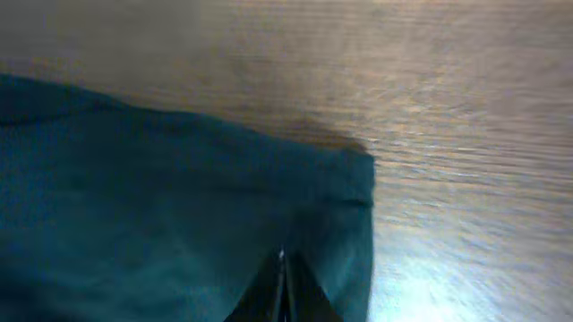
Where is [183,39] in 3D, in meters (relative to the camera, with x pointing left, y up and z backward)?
(0.045, 0.054, -0.129)

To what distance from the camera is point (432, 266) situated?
0.388 ft

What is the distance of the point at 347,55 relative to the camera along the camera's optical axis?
0.121m

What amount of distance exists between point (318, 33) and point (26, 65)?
5.48 inches

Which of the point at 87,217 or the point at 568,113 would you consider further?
the point at 87,217

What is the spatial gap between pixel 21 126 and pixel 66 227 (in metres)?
0.054

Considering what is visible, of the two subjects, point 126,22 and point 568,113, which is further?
point 126,22

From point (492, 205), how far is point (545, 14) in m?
0.076

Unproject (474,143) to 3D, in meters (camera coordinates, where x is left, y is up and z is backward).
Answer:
(-0.076, 0.007, -0.116)

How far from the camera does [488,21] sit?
11.4 centimetres

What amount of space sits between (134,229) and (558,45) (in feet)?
0.629

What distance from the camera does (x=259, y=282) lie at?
0.229ft

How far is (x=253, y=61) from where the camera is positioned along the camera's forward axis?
4.95 inches

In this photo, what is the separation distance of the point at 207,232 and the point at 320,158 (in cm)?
5.9

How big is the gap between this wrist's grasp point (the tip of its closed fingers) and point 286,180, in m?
0.039

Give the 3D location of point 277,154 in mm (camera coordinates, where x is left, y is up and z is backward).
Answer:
(2, 2, -123)

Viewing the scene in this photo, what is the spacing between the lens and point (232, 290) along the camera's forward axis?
12.9cm

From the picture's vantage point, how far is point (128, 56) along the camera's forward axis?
0.133 meters

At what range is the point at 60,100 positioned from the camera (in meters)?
0.137

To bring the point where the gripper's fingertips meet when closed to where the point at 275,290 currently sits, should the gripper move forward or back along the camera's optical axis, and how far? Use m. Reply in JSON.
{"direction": "back", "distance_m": 0.028}

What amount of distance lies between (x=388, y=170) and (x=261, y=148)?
0.053 m

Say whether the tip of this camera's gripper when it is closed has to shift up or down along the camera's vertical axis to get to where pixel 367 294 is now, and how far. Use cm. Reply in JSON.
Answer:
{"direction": "down", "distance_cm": 2.2}

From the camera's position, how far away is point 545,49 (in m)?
0.112

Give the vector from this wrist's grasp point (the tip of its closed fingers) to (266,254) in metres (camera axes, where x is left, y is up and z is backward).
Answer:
(0.007, -0.006, -0.031)
